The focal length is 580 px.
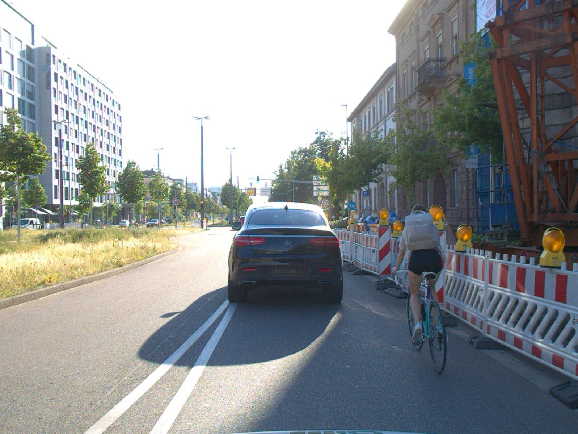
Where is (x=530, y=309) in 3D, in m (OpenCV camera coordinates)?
(2.49, 0.91, 5.96)

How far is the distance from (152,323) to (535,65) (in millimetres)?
6868

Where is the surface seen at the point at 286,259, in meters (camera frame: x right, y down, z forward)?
(-0.04, 0.63, 9.21)

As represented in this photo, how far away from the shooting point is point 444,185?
3457 centimetres

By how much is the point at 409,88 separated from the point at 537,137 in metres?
32.6

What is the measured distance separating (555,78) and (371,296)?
492 centimetres

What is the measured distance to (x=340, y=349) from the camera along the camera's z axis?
6757 millimetres

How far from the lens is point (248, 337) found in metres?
7.41

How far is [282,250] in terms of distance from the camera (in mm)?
9244

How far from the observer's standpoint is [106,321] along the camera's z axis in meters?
8.49

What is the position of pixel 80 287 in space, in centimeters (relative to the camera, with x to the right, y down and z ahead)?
(-435, 141, 1234)

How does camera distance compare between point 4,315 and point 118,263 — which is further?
point 118,263

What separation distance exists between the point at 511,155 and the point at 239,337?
503 cm

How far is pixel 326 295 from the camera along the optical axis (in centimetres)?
1047

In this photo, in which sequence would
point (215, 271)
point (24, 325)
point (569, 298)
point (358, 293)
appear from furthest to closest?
point (215, 271) → point (358, 293) → point (24, 325) → point (569, 298)

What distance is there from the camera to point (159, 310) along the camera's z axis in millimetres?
9495

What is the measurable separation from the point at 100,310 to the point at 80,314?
37 cm

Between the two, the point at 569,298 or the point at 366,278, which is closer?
the point at 569,298

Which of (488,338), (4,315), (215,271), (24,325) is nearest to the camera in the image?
(488,338)

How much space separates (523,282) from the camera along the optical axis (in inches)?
244

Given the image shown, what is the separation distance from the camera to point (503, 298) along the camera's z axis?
672 cm

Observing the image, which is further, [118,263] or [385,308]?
[118,263]

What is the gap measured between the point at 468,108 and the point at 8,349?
12.3 metres
